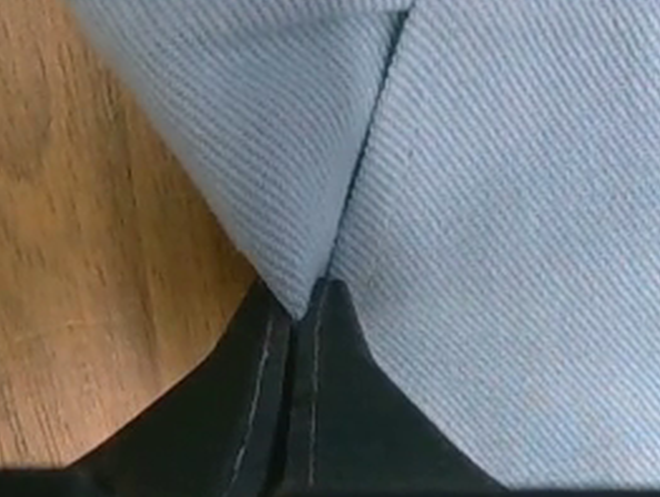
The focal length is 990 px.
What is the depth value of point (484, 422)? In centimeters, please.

15.4 cm

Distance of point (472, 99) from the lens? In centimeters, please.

13.7 cm

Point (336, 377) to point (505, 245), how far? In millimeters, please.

48 mm

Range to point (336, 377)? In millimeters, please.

104 mm

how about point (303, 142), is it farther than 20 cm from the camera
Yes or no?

No

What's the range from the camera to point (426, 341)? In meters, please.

0.149 m

